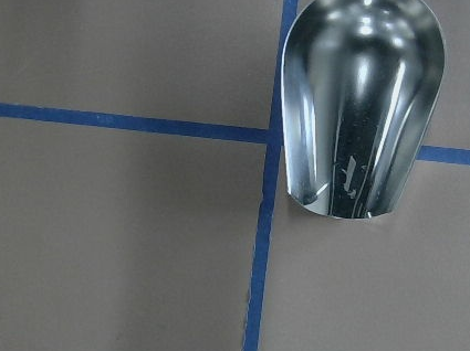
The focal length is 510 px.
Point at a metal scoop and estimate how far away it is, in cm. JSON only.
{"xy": [359, 117], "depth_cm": 31.8}
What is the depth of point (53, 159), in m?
0.36
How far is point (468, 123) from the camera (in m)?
0.34
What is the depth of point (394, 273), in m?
0.34
